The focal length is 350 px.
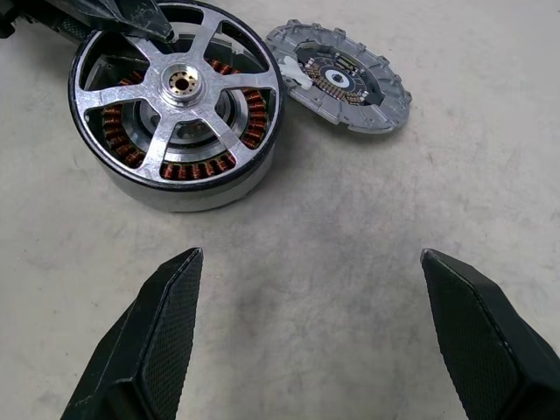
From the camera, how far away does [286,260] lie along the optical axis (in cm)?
15.6

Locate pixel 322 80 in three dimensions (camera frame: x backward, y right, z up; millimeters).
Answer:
(-189, 26, 71)

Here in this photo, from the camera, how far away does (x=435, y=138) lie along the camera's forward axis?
206 millimetres

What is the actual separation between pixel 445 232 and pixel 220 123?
0.125 meters

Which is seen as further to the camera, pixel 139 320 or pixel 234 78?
pixel 234 78

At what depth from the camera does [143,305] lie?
0.073 meters

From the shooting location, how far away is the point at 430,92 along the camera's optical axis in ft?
0.736

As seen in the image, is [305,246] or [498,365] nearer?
[498,365]

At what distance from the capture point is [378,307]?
153 millimetres

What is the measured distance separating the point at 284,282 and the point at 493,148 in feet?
0.521

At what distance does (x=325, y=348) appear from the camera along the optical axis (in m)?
0.142

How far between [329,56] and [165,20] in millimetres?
104

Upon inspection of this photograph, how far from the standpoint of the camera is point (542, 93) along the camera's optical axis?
24.3cm

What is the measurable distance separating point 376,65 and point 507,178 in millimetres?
104

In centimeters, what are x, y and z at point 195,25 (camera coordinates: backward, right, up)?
(-15.7, -3.6, 8.4)

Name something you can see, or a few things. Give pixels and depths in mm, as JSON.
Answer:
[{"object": "lid", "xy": [342, 77], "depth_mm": 200}, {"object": "spoked rotor", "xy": [179, 92], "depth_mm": 139}]

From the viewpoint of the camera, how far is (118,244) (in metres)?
0.148
